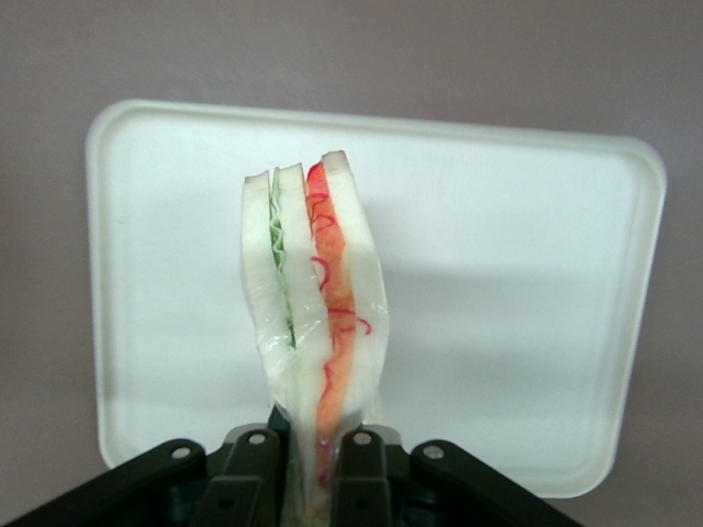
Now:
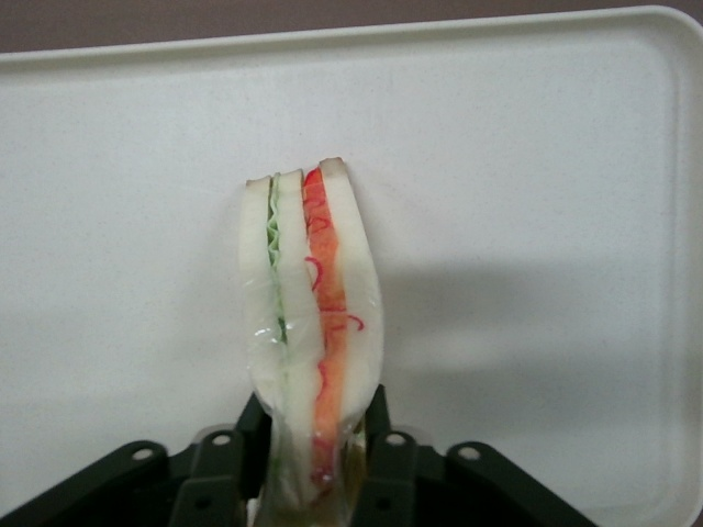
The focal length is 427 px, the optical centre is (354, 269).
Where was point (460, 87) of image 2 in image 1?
[495, 168]
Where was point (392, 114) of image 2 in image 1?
[445, 179]
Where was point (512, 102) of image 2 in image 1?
[527, 184]
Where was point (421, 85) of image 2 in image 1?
[468, 162]
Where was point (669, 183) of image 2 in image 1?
[622, 254]
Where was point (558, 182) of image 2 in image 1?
[549, 243]
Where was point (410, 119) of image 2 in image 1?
[457, 184]
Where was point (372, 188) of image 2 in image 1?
[423, 227]
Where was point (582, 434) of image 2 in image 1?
[536, 416]
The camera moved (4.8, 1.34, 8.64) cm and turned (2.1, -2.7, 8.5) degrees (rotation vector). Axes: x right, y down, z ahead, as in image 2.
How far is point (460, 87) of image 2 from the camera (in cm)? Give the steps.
Same point in image 1: (495, 168)
Lens distortion: small
Corrected for the turn = (495, 168) rotated by (-2.1, 2.7, -8.5) degrees = (501, 162)
Disparity in y = 162 - 87 = 75 px
Pixels from centre = 162 - 269 = -107 px
Depth = (focal length × move down - pixels from centre × move ahead) / disparity = (427 × 1.34 - (-107) × 8.64) / 75 = (572.18 - (-924.48)) / 75 = 1496.66 / 75 = 20.0 cm
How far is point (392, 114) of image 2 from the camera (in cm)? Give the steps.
Same point in image 1: (445, 179)
Lens distortion: small
Corrected for the turn = (445, 179) rotated by (-2.1, 2.7, -8.5) degrees = (452, 180)
Disparity in y = 180 - 114 = 66 px
Pixels from centre = 180 - 269 = -89 px
Depth = (focal length × move down - pixels from centre × move ahead) / disparity = (427 × 1.34 - (-89) × 8.64) / 66 = (572.18 - (-768.96)) / 66 = 1341.14 / 66 = 20.3 cm
